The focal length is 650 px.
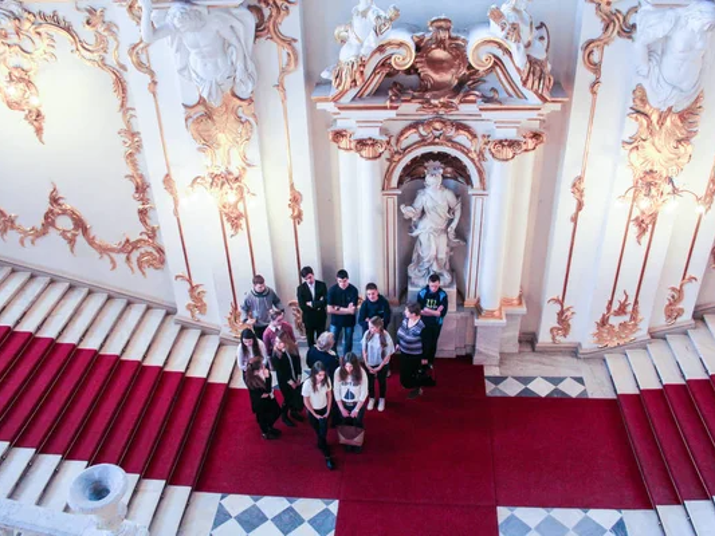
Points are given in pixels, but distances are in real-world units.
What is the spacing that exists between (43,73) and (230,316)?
11.3 ft

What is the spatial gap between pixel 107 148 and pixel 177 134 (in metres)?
0.89

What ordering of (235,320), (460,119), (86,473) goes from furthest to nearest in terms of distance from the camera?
(235,320)
(460,119)
(86,473)

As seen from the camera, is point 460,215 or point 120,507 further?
point 460,215

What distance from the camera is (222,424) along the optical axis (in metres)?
7.52

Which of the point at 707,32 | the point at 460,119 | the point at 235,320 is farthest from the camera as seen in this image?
the point at 235,320

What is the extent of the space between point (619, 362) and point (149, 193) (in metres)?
5.98

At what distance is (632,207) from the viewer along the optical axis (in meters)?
7.00

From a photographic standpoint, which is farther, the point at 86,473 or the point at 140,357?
the point at 140,357

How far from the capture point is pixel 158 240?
7.95m

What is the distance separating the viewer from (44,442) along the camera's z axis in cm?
657

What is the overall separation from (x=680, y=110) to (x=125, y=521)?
6.04m

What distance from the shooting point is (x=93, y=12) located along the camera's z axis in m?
6.50

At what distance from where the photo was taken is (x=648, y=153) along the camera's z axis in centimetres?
663

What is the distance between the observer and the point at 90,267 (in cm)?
823

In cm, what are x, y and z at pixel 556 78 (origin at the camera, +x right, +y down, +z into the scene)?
(202, -193, 656)

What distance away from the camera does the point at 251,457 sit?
7.12 meters

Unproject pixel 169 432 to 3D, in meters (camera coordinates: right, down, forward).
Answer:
(-2.05, 1.80, 7.17)

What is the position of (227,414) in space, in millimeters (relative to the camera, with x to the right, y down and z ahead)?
(-1516, 1713, 7632)

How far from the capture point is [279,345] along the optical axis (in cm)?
667

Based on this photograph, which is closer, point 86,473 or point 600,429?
point 86,473

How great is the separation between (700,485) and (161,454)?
5467 millimetres

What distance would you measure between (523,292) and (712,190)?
2.38 m
